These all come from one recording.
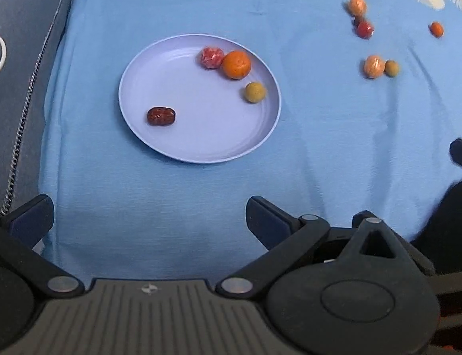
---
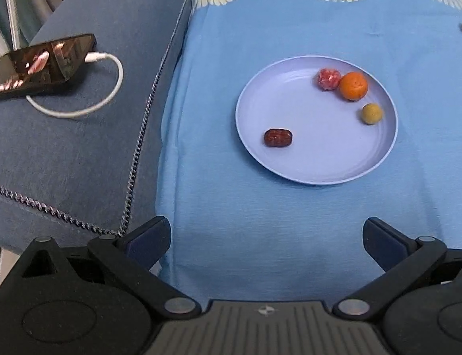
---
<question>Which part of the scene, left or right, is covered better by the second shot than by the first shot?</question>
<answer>Left</answer>
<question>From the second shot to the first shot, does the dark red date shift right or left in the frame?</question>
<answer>Left</answer>
